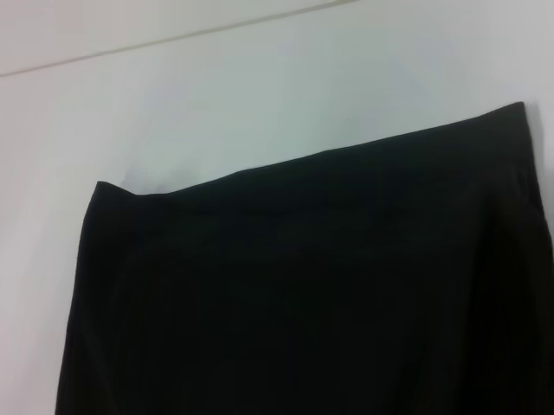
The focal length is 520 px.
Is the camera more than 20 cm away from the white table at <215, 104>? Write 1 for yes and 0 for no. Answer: 1
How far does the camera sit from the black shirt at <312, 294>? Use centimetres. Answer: It's roughly 26.9 cm from the lens.
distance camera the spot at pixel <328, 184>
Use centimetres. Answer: Close to 29.1 cm.
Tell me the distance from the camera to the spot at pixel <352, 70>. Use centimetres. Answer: About 31.3 cm.
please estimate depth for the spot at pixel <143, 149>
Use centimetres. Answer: Somewhere near 38.9 cm.
